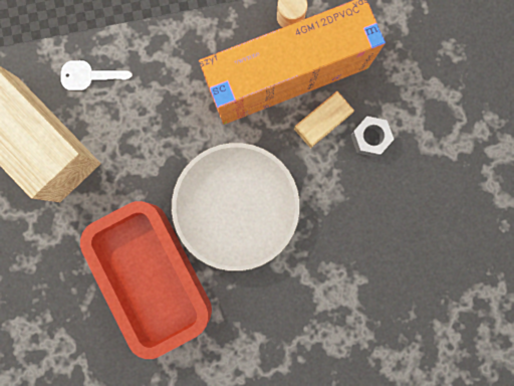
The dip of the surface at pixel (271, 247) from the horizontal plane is 53°.
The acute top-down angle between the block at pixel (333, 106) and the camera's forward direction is 52°.
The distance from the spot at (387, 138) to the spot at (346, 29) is 8.4 cm.
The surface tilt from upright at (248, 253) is 45°.
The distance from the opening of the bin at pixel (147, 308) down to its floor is 1.8 cm.
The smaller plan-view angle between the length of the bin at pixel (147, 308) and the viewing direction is 26°.
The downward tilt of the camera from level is 85°.
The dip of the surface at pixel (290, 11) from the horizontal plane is 1°.
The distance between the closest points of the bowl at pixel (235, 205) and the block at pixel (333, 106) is 2.8 cm.
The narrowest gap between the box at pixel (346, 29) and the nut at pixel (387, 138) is 3.7 cm.
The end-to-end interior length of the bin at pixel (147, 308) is 8.9 cm.
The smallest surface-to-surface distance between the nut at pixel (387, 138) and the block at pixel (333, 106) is 1.0 cm.
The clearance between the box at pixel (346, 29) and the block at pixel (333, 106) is 1.0 cm.
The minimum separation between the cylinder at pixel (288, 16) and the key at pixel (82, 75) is 12.1 cm.
